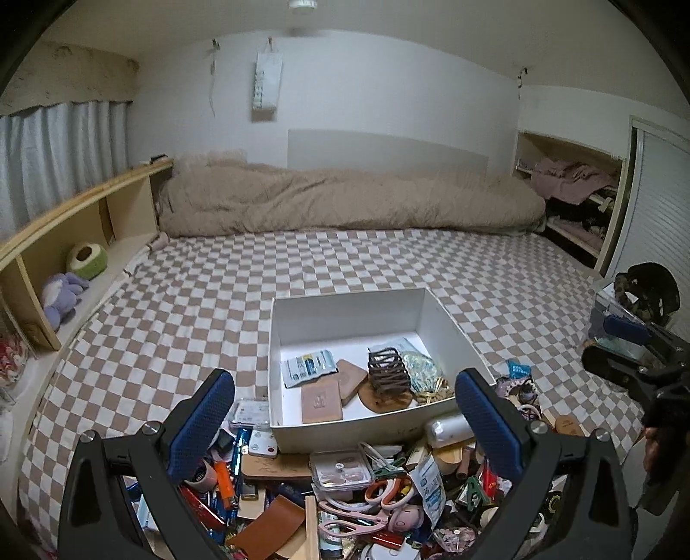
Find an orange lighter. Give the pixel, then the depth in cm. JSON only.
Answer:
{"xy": [221, 474], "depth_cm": 26.3}

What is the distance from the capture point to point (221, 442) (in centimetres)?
29.4

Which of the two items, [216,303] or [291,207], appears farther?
[291,207]

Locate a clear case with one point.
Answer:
(340, 467)

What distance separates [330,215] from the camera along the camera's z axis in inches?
40.11

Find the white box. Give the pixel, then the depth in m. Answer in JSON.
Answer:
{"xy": [345, 308], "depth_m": 0.502}

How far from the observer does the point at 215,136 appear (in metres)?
0.98

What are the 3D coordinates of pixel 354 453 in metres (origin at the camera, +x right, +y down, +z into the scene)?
(0.016, 0.204, 0.299)

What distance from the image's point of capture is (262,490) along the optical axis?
0.25 metres

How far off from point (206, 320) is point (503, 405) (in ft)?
1.99

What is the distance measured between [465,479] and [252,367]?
40.6cm

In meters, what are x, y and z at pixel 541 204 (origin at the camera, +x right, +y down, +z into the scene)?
(1.051, -0.478, 1.046)

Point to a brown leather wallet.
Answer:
[269,527]

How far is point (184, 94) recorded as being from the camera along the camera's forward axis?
0.81 m

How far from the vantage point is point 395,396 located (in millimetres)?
415

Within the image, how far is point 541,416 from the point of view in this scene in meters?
0.30

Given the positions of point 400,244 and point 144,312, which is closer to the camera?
point 144,312

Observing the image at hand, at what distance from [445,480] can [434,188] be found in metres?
1.09

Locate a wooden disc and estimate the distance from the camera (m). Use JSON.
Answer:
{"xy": [381, 400], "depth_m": 0.410}

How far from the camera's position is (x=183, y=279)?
66.9cm

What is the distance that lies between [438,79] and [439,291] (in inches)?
46.16

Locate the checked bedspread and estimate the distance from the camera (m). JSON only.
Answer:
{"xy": [181, 309], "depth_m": 0.566}

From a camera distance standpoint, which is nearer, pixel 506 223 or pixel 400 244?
pixel 400 244
